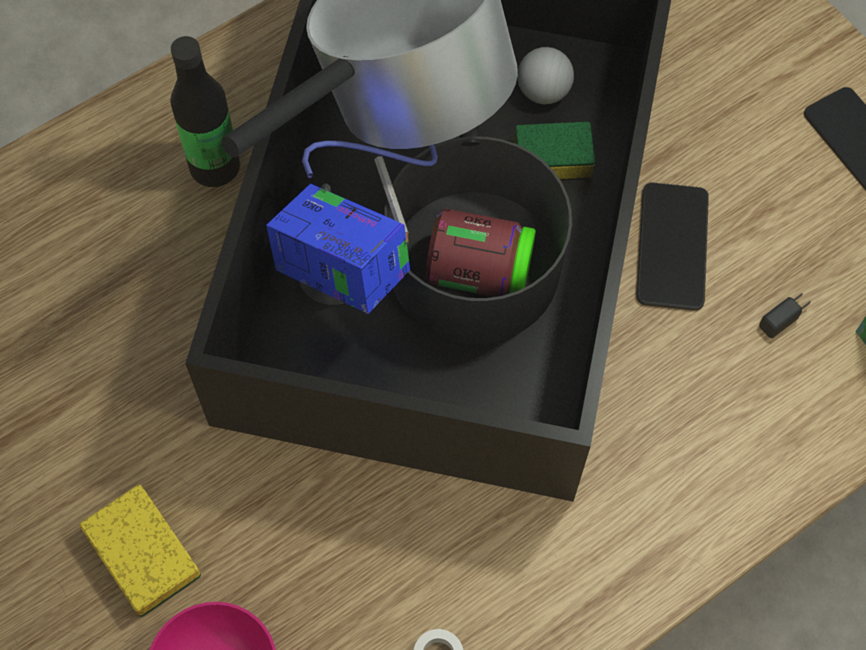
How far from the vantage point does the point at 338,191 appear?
1.670m

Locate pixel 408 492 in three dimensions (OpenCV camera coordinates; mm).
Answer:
(-26, 178, 1519)

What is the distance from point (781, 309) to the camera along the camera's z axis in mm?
1581

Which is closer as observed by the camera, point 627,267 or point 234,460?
point 234,460

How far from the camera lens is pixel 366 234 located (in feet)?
4.712

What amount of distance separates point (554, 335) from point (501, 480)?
18.7 cm

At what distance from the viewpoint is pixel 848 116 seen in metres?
1.711

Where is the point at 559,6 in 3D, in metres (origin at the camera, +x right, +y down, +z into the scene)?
(0.152, -0.381, 1.717)

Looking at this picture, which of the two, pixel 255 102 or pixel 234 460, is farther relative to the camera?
pixel 255 102

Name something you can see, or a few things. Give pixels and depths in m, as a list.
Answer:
- sponge (560, 146): 1.656 m
- phone (672, 246): 1.636 m

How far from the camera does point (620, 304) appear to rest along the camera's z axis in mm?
1614

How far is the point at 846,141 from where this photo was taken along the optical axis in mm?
1697

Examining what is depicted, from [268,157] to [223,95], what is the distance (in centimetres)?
9.9

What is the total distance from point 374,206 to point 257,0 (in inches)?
40.48

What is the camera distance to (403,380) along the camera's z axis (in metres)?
1.570

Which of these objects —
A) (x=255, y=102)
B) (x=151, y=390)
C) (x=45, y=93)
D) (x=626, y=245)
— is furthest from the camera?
(x=45, y=93)

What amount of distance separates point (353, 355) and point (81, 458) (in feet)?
1.021

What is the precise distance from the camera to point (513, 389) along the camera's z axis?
1.566 meters
